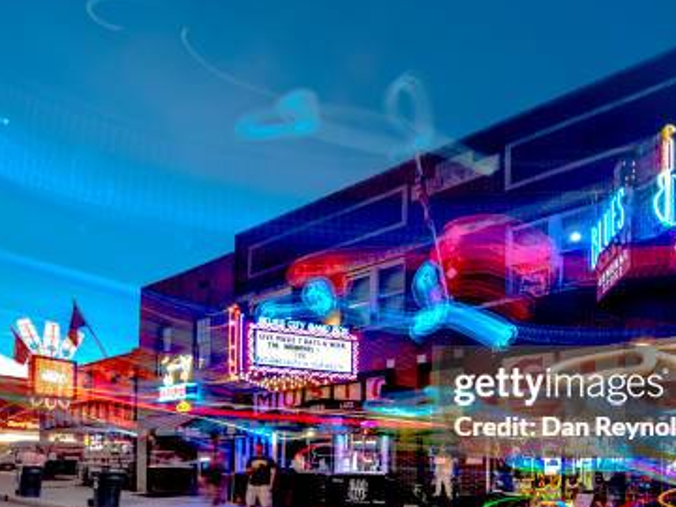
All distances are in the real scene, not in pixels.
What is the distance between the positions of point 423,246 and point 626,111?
7.35m

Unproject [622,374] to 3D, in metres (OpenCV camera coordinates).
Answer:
(5.81, 2.48, 16.01)

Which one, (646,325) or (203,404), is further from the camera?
(203,404)

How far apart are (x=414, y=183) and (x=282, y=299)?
8118 mm

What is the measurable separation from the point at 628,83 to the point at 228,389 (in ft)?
61.2

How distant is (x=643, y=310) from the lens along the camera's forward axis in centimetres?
1720

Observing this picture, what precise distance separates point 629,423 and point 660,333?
88.9 inches

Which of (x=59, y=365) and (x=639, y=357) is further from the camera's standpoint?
(x=59, y=365)

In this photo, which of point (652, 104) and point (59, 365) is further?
point (59, 365)

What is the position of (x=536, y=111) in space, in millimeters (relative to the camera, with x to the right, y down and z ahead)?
(5249, -3747, 21049)

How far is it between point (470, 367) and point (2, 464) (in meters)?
40.5

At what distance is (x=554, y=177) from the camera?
798 inches

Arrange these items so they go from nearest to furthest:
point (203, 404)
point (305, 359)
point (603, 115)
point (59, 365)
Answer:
point (603, 115) → point (305, 359) → point (203, 404) → point (59, 365)

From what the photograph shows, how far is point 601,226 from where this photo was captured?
16857mm

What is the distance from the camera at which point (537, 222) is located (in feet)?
67.7

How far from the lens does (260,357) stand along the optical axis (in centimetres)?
2231

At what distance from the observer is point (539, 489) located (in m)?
17.7

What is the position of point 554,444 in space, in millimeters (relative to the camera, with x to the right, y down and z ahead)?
(4972, 4376, 17897)

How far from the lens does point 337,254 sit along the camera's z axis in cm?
2780

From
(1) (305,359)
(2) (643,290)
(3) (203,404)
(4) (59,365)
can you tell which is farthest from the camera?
(4) (59,365)

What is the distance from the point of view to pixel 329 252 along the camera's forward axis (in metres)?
28.1

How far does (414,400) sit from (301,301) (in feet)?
25.6

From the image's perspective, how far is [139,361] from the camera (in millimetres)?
41021
